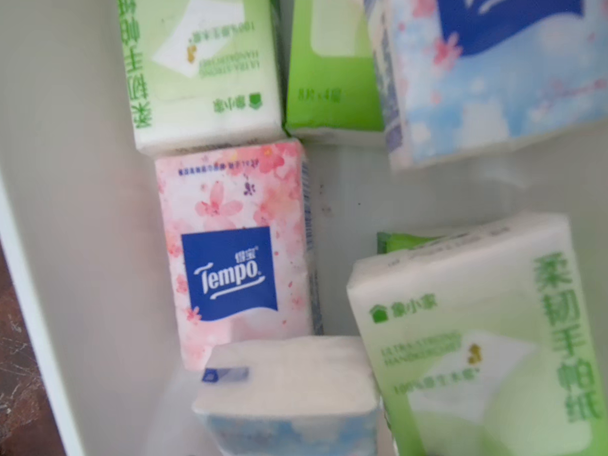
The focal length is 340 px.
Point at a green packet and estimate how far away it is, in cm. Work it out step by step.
Position in the image: (469, 309)
Edge pixels: (384, 402), (595, 355)
Span in pixels = sqrt((595 - 384)^2 + (402 - 355)^2) = 216 px
True span ≈ 5.2 cm
Depth = focal length * true span / span in pixels = 340 * 5.2 / 216 = 8.2 cm
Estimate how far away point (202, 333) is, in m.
0.123
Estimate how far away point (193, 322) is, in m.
0.123
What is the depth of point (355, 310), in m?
0.087
